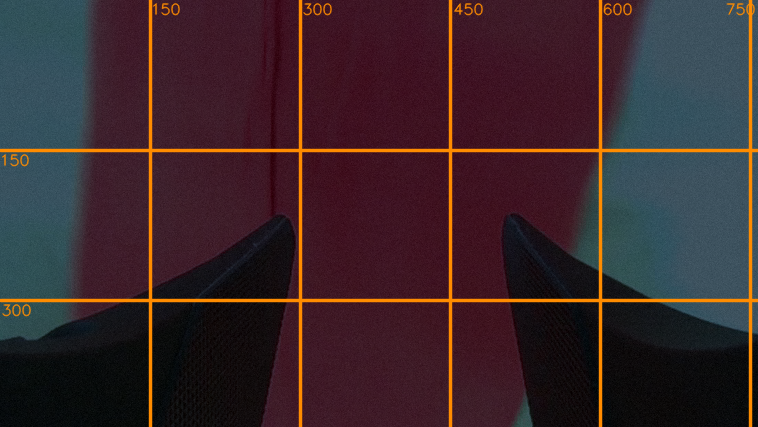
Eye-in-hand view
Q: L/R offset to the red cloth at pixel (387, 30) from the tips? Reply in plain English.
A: Maybe 0.5 cm left.
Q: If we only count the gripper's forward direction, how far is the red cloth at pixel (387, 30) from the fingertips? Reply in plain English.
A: 10.7 cm forward.
